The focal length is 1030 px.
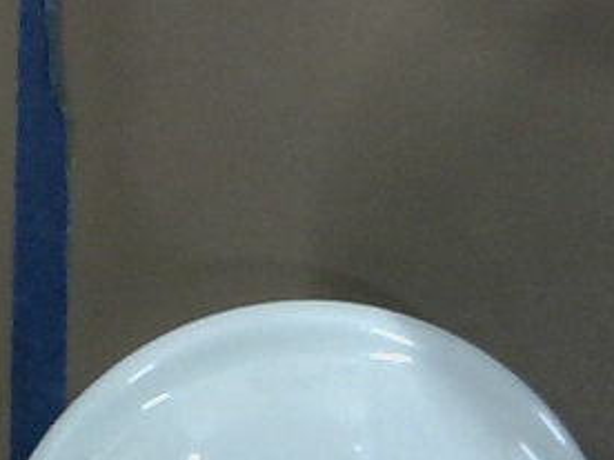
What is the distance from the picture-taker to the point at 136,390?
0.566 ft

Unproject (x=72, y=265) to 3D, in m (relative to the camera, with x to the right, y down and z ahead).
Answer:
(-0.041, 0.006, 0.181)

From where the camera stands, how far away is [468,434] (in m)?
0.179

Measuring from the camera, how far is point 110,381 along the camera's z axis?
0.568 ft

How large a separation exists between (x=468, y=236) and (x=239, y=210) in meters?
0.041

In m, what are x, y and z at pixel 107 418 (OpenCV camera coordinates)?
(-0.033, 0.031, 0.173)

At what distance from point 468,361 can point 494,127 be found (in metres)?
0.042

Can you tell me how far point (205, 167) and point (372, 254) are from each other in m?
0.034

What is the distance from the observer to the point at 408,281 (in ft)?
0.622

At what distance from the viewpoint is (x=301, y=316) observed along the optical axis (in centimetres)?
17.6

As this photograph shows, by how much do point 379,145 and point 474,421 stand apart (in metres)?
0.049

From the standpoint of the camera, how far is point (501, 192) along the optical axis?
7.49 inches

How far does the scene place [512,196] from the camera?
0.191 metres

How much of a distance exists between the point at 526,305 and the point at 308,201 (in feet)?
0.143

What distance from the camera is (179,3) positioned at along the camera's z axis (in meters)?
0.178

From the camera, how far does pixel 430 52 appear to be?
185 mm

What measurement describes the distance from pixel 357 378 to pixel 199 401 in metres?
0.026

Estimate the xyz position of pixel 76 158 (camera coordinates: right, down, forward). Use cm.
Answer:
(-4.0, -1.2, 17.9)
